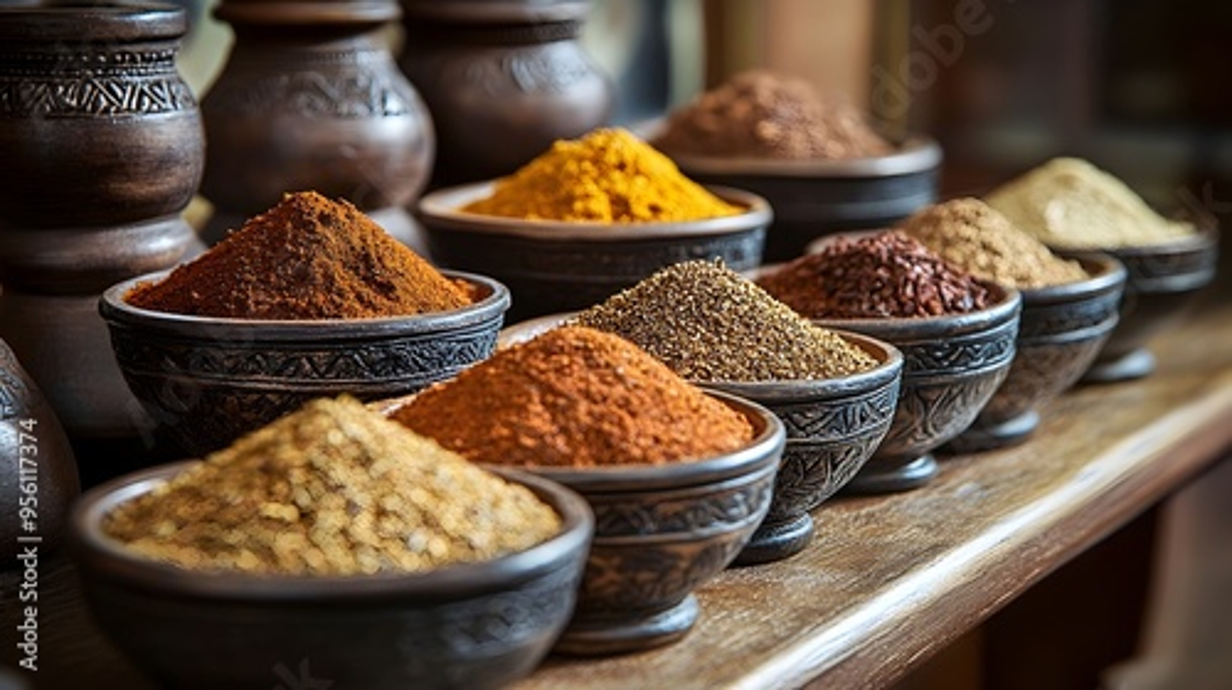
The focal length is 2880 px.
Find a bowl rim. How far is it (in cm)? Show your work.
Location: (311, 585)
Edge pixels: (70, 550), (582, 555)
Size in pixels = sqrt((582 - 70)^2 + (555 - 550)^2) = 512 px
True size: about 12.9 cm
Depth = focal length * true size / size in pixels = 2880 * 12.9 / 512 = 72.6 cm
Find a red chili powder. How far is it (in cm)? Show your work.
Location: (575, 407)
Edge pixels: (393, 412), (747, 420)
Size in pixels = sqrt((747 - 393)^2 + (420 - 412)^2) = 354 px
True size: about 10.2 cm
Depth = focal length * true size / size in pixels = 2880 * 10.2 / 354 = 83.0 cm
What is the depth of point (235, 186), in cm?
111.0
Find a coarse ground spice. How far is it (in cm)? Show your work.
Location: (331, 501)
Edge pixels: (109, 516), (548, 506)
Size in pixels = sqrt((548 - 109)^2 + (516 - 506)^2) = 439 px
True size: about 11.6 cm
Depth = focal length * true size / size in pixels = 2880 * 11.6 / 439 = 76.1 cm
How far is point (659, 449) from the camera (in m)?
0.818
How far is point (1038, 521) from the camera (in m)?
1.019
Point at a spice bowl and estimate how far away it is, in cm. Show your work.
Location: (287, 361)
Edge pixels: (124, 375), (494, 336)
Size in pixels = sqrt((494 - 124)^2 + (375 - 336)^2) = 372 px
True size: about 11.4 cm
Depth = focal length * true size / size in pixels = 2880 * 11.4 / 372 = 88.3 cm
